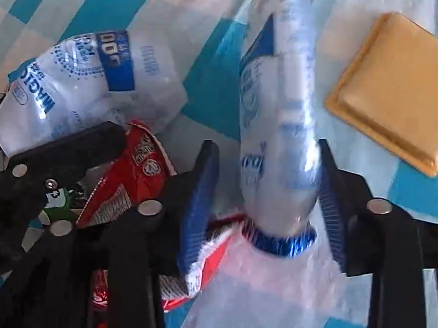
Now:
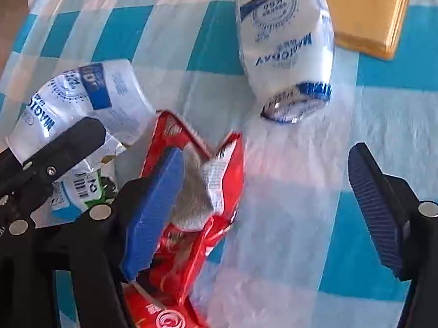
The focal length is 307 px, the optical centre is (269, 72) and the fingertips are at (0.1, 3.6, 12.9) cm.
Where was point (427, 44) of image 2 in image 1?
out of view
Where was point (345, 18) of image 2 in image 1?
[397, 109]
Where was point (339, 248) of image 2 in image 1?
out of view
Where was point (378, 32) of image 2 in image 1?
[432, 139]
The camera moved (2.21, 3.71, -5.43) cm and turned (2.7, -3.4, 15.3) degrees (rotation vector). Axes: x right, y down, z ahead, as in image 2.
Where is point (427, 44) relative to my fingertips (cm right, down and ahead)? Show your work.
In image 1: out of view, so can't triangulate
Depth by eye ≈ 16.1 cm
Right of the camera ≈ 9.2 cm
Down from the camera ≈ -1.6 cm
Offset = (right, down, depth) - fingertips = (9.2, -1.6, 16.1) - (0.1, 3.6, 12.9) = (9.1, -5.2, 3.2) cm
If I closed now, would that point be between the fingertips? no
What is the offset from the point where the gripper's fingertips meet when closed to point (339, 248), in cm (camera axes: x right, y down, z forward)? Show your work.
In image 1: out of view, so can't triangulate
Depth by eye ≈ 13.3 cm
Right of the camera ≈ 3.5 cm
Down from the camera ≈ 8.9 cm
Offset = (right, down, depth) - fingertips = (3.5, 8.9, 13.3) - (0.1, 3.6, 12.9) = (3.4, 5.3, 0.4) cm
If I closed now, would that point be between the fingertips? no
